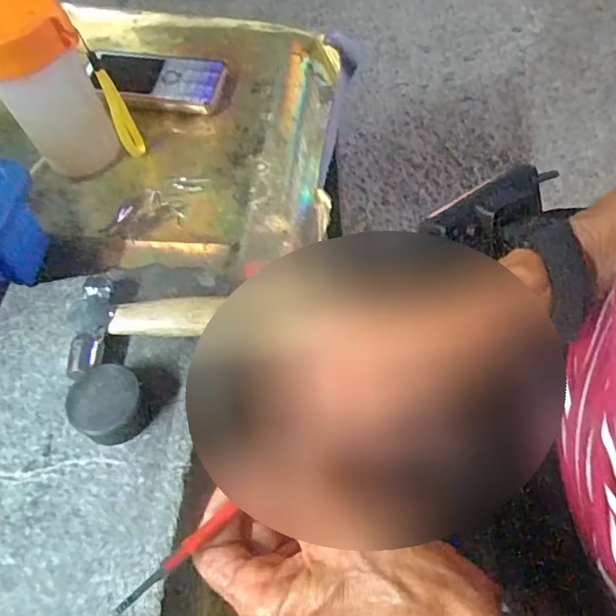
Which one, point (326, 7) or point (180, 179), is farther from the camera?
point (326, 7)

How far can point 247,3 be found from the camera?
1.41 metres

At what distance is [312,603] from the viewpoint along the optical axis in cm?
21.7

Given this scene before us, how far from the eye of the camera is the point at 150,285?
1.143 ft

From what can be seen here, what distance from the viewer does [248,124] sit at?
0.49 metres

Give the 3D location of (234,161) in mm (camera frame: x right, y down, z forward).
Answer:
(-59, -119, 469)

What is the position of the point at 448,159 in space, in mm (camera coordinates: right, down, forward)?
(285, -300, 1146)

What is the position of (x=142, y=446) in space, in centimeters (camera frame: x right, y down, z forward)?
(-8.5, 7.1, 30.1)

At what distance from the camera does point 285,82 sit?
1.687 feet

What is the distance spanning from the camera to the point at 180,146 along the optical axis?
48.5 centimetres

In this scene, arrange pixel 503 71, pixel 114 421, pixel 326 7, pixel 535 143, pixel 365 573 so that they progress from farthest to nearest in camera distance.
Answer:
pixel 326 7, pixel 503 71, pixel 535 143, pixel 114 421, pixel 365 573

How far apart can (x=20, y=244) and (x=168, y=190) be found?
0.12 metres

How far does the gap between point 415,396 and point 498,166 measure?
961 mm

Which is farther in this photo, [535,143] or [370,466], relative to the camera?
[535,143]

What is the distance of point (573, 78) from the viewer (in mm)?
1213

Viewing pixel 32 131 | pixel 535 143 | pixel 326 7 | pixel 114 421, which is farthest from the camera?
pixel 326 7

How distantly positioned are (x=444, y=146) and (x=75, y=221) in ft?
2.96

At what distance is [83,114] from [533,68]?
1.11 m

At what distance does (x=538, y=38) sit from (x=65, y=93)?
3.982ft

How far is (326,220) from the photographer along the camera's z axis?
482 mm

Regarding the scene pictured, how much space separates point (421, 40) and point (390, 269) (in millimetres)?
1224

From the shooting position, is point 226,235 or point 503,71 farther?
point 503,71

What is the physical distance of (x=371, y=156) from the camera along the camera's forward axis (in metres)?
1.18
